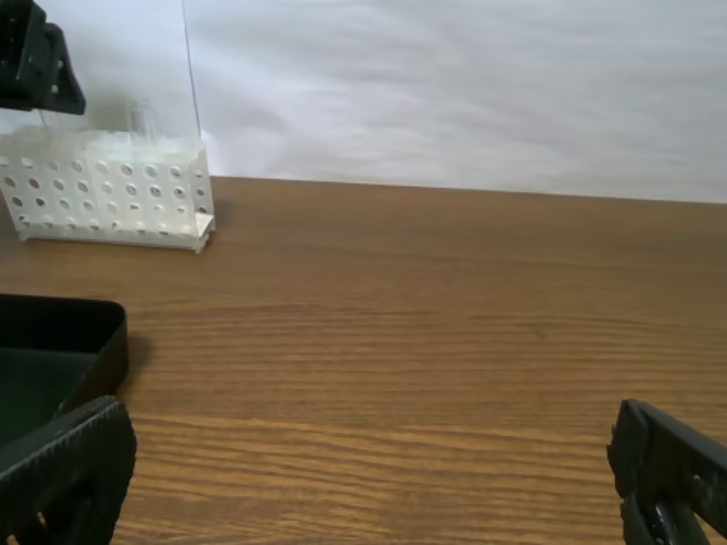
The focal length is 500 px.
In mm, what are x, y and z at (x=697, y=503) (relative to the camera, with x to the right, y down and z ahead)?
(50, 35, 73)

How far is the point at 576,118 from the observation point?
58.2cm

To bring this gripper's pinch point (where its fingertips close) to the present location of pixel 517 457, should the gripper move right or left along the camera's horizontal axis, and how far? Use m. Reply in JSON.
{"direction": "right", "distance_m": 0.091}

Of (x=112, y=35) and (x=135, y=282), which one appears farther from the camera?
(x=112, y=35)

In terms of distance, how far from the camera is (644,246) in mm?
531

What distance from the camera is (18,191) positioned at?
455 mm

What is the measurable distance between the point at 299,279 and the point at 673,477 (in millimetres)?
382

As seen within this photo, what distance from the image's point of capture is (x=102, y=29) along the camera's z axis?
0.55 m

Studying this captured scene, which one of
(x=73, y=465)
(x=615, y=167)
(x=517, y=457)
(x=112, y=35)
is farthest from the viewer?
(x=615, y=167)

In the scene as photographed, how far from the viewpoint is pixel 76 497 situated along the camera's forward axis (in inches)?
3.33

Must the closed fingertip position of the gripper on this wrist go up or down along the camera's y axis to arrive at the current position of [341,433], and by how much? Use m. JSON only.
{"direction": "down", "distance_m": 0.068}

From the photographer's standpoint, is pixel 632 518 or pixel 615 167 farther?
pixel 615 167

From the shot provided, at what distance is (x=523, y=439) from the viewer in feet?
1.00

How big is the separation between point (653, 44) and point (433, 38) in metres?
0.24

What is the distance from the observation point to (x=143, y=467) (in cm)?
27.8

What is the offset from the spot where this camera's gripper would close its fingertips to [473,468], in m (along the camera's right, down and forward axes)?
(0.063, 0.083, 0.188)

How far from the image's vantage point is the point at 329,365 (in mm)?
354

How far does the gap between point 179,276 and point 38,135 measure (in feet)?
0.62

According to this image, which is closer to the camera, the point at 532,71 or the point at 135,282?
the point at 135,282

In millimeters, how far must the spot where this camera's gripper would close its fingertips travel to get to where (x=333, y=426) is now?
220

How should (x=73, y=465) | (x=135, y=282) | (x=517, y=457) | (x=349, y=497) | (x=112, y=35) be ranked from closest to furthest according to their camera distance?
(x=73, y=465) < (x=349, y=497) < (x=517, y=457) < (x=135, y=282) < (x=112, y=35)

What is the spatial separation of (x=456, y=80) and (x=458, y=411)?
0.39 metres

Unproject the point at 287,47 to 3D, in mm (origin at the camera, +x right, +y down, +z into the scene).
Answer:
(-85, -249, 552)

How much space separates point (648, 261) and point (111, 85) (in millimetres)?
625

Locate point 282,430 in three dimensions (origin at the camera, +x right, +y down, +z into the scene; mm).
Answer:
(-50, 97, 304)

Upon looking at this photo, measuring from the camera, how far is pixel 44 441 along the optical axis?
0.08 meters

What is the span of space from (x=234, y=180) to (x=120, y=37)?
0.639 feet
